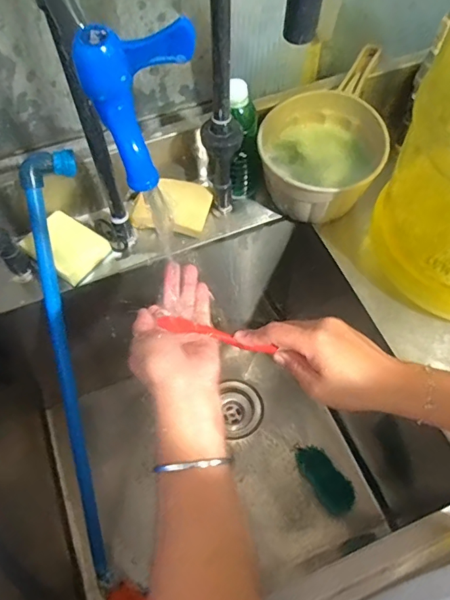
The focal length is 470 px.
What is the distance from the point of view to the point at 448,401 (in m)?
0.38

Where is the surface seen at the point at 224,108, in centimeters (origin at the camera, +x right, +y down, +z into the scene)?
(0.0, -22.2, 53.9)

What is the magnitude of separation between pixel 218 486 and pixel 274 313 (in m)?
0.67

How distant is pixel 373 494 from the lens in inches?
32.28

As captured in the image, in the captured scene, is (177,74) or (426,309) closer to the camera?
(426,309)

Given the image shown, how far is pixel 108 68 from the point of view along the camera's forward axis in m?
0.25

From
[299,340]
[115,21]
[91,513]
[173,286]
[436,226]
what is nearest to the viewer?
[299,340]

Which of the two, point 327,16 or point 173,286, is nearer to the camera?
point 173,286

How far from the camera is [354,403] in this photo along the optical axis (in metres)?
0.39

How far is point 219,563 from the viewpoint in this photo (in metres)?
0.34

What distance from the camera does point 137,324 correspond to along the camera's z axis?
43.1cm

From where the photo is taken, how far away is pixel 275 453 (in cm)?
86.7

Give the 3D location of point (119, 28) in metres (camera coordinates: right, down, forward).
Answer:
(-0.146, -0.378, 0.646)

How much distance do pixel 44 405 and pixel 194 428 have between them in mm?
619

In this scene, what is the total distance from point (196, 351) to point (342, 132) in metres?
0.44

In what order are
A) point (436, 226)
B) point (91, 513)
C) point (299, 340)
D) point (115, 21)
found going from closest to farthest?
1. point (299, 340)
2. point (436, 226)
3. point (115, 21)
4. point (91, 513)

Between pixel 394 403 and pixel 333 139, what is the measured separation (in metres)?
0.43

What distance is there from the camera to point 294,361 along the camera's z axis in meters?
0.42

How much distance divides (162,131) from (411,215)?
13.58 inches

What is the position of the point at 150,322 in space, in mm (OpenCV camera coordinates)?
(-71, 21, 440)

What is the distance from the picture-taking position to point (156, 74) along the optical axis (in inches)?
28.05

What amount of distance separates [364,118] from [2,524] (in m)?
0.84

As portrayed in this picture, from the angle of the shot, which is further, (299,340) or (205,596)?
(299,340)
